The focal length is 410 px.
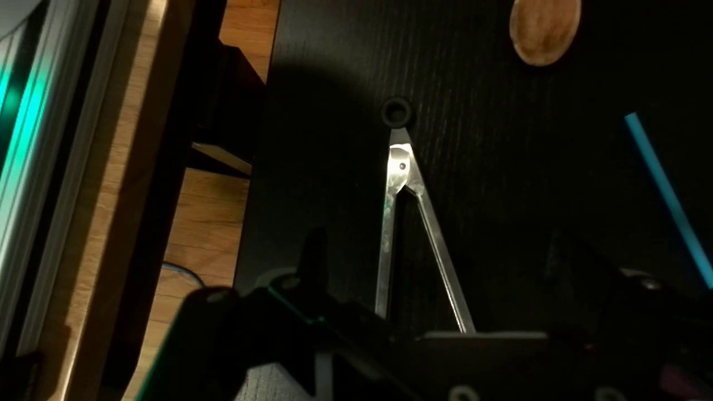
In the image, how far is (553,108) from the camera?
288 mm

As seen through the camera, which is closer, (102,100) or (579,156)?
(102,100)

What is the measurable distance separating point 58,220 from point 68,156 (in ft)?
0.117

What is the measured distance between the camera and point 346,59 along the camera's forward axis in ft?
0.970

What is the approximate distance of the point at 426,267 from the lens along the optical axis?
281 millimetres

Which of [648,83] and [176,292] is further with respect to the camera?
[176,292]

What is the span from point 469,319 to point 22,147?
25.9cm

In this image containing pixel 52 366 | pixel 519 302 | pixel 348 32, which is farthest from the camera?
pixel 348 32

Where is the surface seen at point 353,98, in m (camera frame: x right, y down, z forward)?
(-0.004, -0.074, 0.293)

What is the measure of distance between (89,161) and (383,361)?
0.231 m

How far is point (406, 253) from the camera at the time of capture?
0.282 meters

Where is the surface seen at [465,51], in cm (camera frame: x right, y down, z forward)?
(7.6, -10.8, 29.3)

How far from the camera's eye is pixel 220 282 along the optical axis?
1051mm

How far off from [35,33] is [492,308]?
0.311 metres

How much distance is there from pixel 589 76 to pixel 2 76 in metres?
0.356

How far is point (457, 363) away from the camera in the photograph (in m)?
0.082

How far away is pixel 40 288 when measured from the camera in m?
0.222

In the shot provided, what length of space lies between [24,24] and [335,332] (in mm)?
245

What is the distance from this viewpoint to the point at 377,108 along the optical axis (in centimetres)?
29.2

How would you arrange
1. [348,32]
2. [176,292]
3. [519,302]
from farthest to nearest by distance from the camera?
[176,292]
[348,32]
[519,302]

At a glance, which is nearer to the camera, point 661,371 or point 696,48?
point 661,371

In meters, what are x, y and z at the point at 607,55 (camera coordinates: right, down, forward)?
(0.176, -0.104, 0.290)

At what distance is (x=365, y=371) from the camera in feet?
0.267
